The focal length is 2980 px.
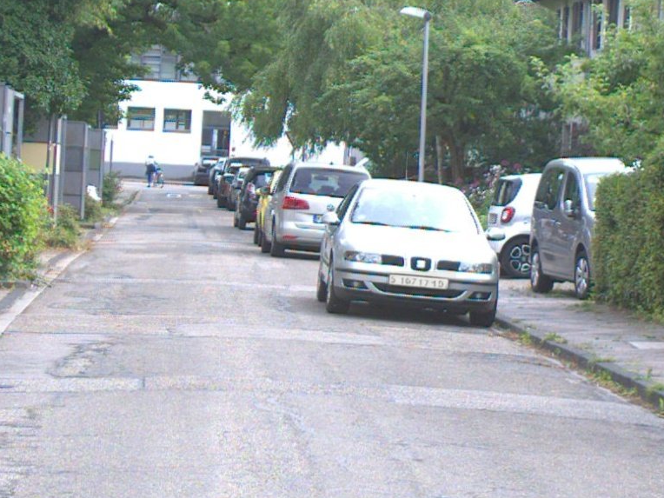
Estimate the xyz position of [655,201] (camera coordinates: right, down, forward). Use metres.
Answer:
(3.49, -0.51, 32.33)

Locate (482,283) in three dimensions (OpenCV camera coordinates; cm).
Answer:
(152, 35, 3016)

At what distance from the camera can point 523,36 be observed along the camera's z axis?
61.0 metres

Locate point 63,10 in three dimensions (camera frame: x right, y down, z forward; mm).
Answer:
(-4420, -3903, 48978)

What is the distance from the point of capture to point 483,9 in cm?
6077

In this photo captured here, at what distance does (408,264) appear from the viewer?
30.1 meters

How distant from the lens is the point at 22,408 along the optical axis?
17.8m

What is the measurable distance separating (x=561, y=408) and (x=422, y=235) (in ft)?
34.9

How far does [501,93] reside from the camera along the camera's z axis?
6144 centimetres

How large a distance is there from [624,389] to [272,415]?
520 cm

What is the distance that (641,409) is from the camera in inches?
796

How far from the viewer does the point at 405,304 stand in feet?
105

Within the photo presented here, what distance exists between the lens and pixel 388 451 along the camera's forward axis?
51.7ft

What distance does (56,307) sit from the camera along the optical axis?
29.0 metres

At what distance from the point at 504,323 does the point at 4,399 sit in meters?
12.1

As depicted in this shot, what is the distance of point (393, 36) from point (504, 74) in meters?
4.79

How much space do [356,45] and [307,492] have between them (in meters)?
52.8

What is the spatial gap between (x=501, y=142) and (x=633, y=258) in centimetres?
3618
